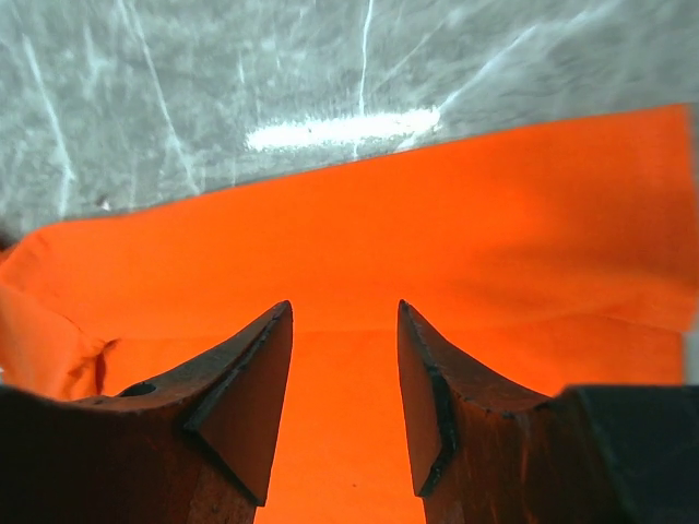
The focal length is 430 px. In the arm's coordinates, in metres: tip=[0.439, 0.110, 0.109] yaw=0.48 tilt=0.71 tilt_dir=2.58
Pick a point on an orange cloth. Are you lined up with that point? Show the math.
Orange cloth: at (540, 240)
Where the gripper would land if lowered vertically: (416, 252)
Gap right in the picture ≈ 0.059 m
Gap up in the picture ≈ 0.011 m
Picture right, in the arm's axes = (cos(yaw), sin(yaw)) = (cos(0.48), sin(0.48)) = (0.887, 0.462)
Picture up, in the arm's axes = (-sin(yaw), cos(yaw)) = (-0.462, 0.887)
Move = gap right * picture right + gap up * picture up = 0.059 * (0.887, 0.462) + 0.011 * (-0.462, 0.887) = (0.047, 0.037) m
Goal = tip + move = (0.439, 0.110) + (0.047, 0.037) = (0.486, 0.147) m
Length of the move = sqrt(0.047^2 + 0.037^2) = 0.060 m
Lined up (within 0.02 m)? 0.060 >= 0.02, so no
